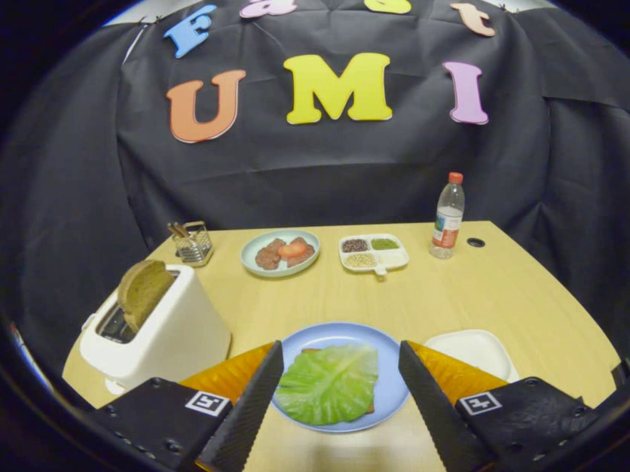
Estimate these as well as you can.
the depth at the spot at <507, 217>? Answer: about 78.8 centimeters
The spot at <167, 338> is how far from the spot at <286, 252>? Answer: about 41.8 centimeters
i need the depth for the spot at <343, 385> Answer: about 24.7 centimeters
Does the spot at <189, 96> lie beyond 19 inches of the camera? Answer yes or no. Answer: yes
